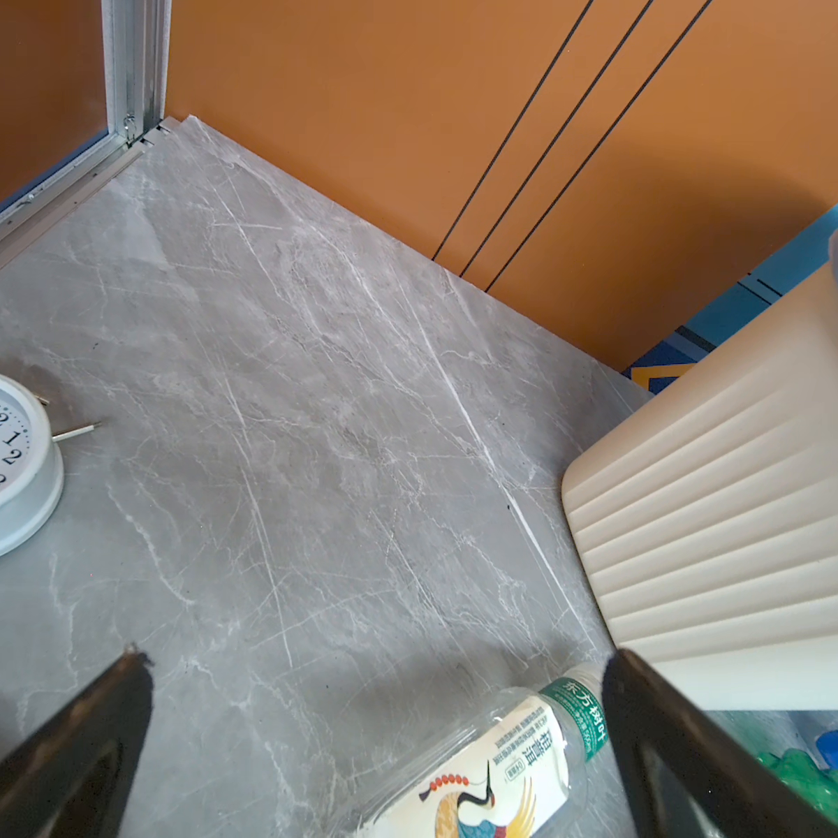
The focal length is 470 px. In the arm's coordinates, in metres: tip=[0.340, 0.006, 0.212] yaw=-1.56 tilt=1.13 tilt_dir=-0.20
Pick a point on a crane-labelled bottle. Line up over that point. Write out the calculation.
Crane-labelled bottle: pixel (494, 769)
Where the gripper would land: (216, 737)
Error right in the image ~ 0.123 m
Error up in the image ~ -0.014 m
Image right, in the arm's axes = (cos(yaw), sin(yaw)) = (cos(-1.56), sin(-1.56)) = (0.011, -1.000)
Image up, in the arm's axes = (-sin(yaw), cos(yaw)) = (1.000, 0.011)
Move = error right * image right + error up * image up = 0.123 * (0.011, -1.000) + (-0.014) * (1.000, 0.011) = (-0.013, -0.123) m
Target = tip + move = (0.340, 0.006) + (-0.013, -0.123) = (0.327, -0.117) m
Length of the move = sqrt((-0.013)**2 + (-0.123)**2) = 0.124 m
Already lined up (within 0.02 m)? 0.124 >= 0.02, so no
